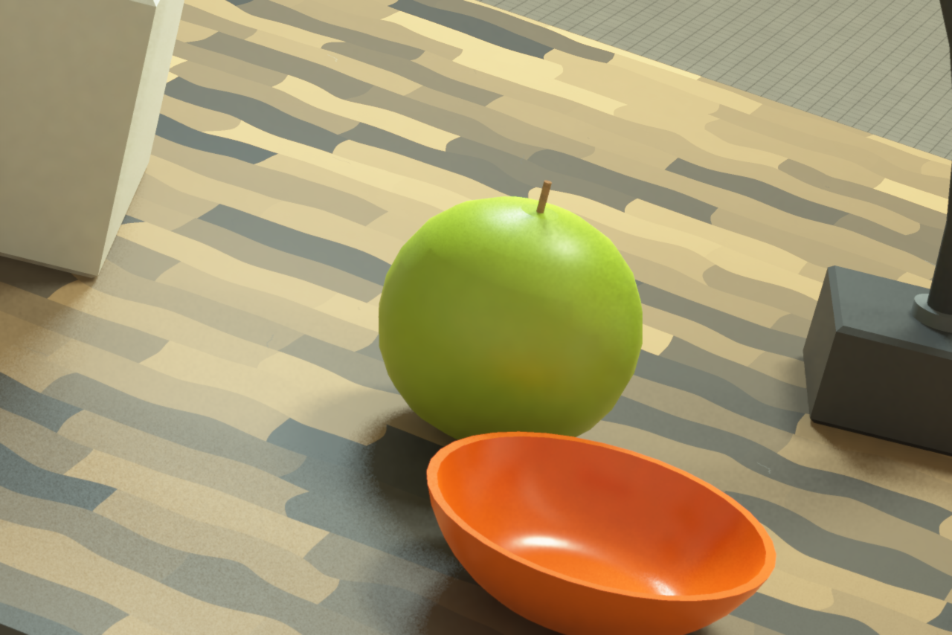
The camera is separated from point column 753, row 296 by 128.9 centimetres.
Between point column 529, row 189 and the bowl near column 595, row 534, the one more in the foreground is the bowl near column 595, row 534.
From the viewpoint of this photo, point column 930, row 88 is 495.0 centimetres away.
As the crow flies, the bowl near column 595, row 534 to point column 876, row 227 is 39.9 centimetres.
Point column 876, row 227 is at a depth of 140.1 centimetres.
